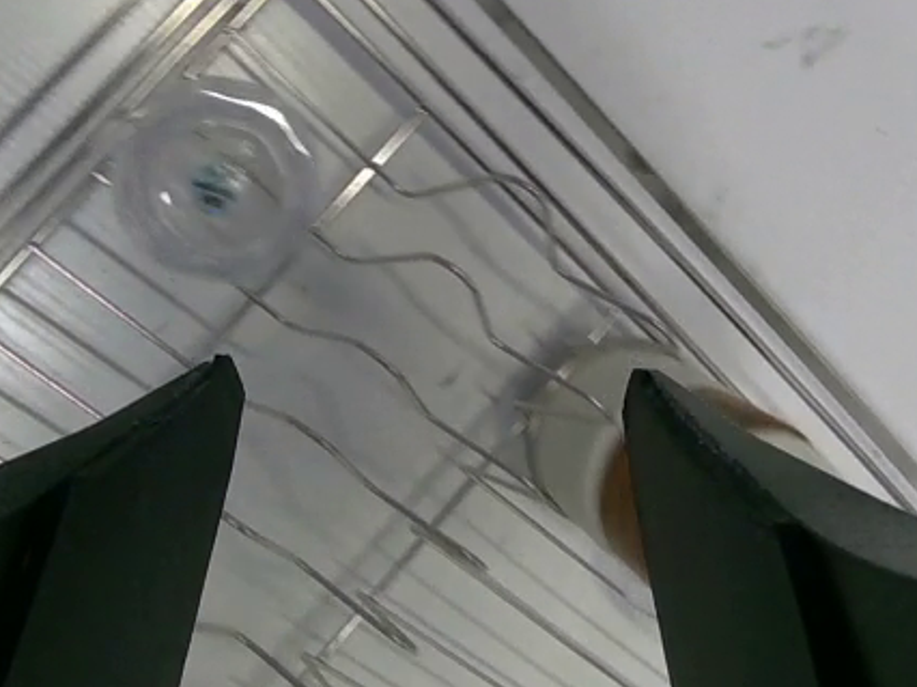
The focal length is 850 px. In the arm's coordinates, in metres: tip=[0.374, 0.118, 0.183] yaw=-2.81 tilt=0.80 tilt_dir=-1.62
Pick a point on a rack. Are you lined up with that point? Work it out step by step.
Rack: pixel (412, 632)
Spot straight below the gripper: (282, 263)
Offset right in the image ≈ 0.051 m
Offset up in the image ≈ -0.158 m
Image right, in the arm's axes = (cos(yaw), sin(yaw)) = (cos(-2.81), sin(-2.81)) = (-0.946, -0.326)
Image up, in the arm's axes = (-sin(yaw), cos(yaw)) = (0.326, -0.946)
Move = offset right × image right + offset up × image up = 0.051 × (-0.946, -0.326) + (-0.158) × (0.326, -0.946) = (-0.100, 0.133) m
Target = tip + move = (0.374, 0.118) + (-0.100, 0.133) = (0.274, 0.251) m
Length of the move = √((-0.100)² + 0.133²) = 0.166 m
Lined up (within 0.02 m)? 0.166 ≥ 0.02, so no
